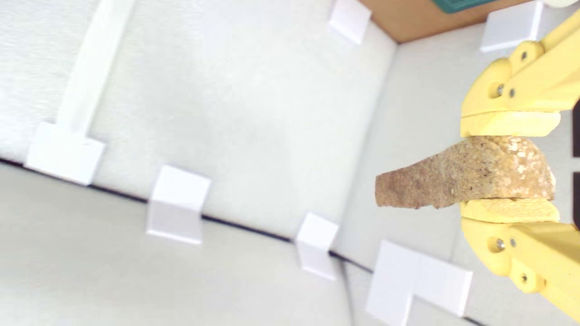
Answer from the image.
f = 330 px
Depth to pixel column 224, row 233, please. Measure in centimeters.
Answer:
45.9 centimeters
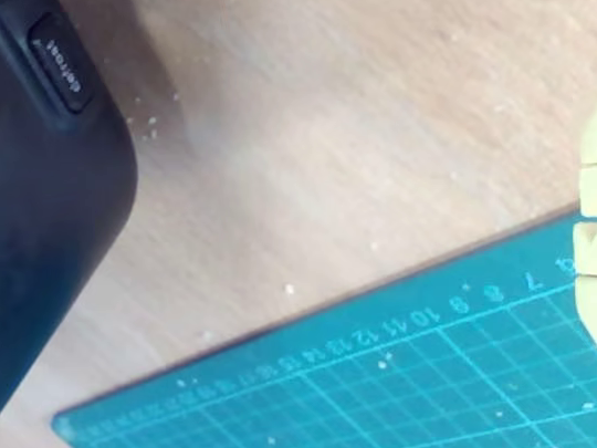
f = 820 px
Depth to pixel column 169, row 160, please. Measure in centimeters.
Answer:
33.2 centimeters
